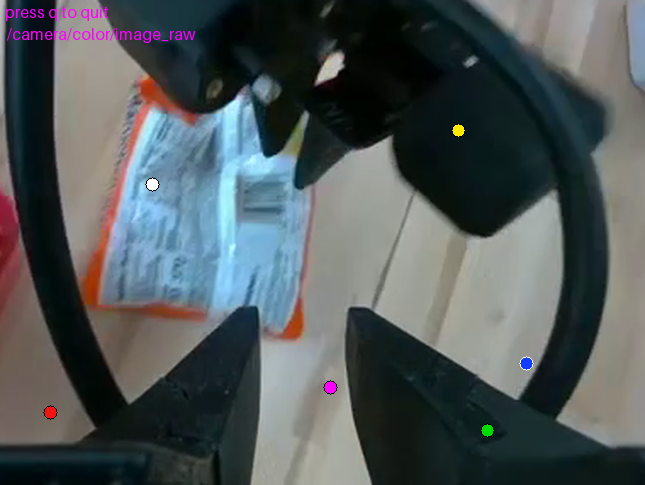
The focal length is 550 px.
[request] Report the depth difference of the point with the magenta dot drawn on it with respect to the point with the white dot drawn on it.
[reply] About 52 mm further away.
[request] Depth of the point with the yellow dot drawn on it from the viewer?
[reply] Approximately 145 mm.
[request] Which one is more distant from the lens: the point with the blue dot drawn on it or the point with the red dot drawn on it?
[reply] Probably the point with the blue dot drawn on it.
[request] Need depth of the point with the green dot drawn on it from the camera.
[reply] The point with the green dot drawn on it sits about 64 mm away.
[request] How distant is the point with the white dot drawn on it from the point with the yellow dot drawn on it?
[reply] That's roughly 162 mm.
